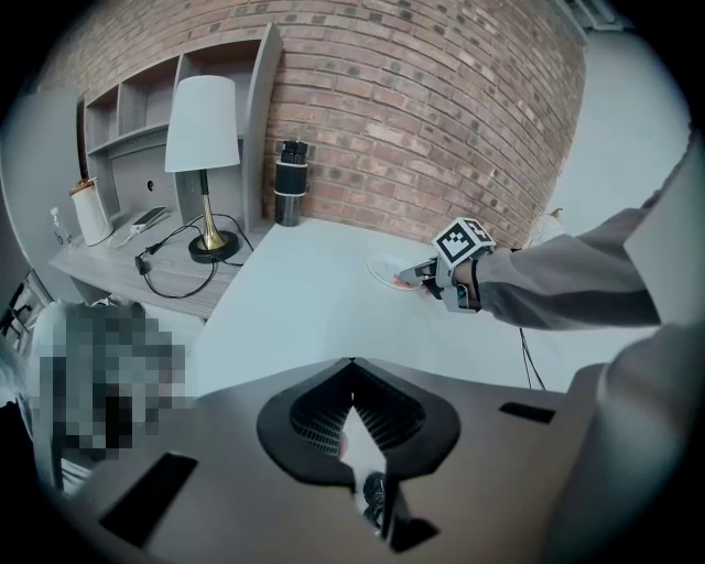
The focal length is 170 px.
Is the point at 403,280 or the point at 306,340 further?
the point at 403,280

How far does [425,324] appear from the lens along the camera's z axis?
0.33 metres

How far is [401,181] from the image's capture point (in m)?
0.53

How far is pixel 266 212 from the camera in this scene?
0.56 meters

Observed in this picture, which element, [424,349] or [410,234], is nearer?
[424,349]

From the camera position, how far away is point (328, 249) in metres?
0.45

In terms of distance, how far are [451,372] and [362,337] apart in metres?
0.17

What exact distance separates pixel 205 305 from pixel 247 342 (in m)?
0.13

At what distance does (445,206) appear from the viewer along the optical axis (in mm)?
588

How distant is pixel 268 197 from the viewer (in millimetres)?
529

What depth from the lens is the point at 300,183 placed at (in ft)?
1.38

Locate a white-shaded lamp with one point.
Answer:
[202,165]

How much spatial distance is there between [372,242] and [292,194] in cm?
29.6

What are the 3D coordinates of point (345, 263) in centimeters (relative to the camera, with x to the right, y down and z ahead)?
(-1.3, -4.0, 42.1)

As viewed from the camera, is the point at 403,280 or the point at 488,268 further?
the point at 403,280

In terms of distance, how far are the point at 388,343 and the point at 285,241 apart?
35.8cm

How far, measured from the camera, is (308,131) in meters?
0.41

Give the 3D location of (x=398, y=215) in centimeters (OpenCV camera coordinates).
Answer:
(18.5, -24.9, 61.0)
